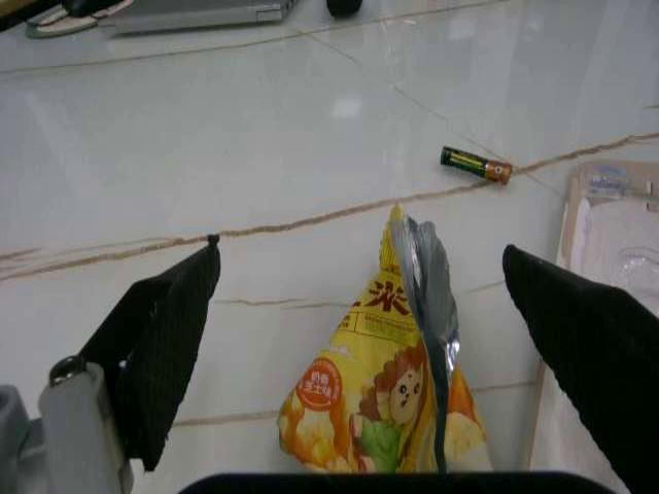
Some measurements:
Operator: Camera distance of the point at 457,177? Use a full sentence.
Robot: Relative to the camera, the point at 457,177 sits at a depth of 22.5 centimeters.
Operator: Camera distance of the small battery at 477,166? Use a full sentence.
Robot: Relative to the camera, the small battery at 477,166 sits at a depth of 21.5 centimeters.
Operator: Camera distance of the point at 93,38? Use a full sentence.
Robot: Relative to the camera, the point at 93,38 sits at a depth of 54.5 centimeters.
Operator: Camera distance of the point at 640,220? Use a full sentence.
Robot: Relative to the camera, the point at 640,220 sits at a depth of 17.4 centimeters.
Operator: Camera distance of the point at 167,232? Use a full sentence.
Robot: Relative to the camera, the point at 167,232 sits at a depth of 23.3 centimeters.
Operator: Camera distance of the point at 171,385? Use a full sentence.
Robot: Relative to the camera, the point at 171,385 sits at a depth of 8.4 centimeters.
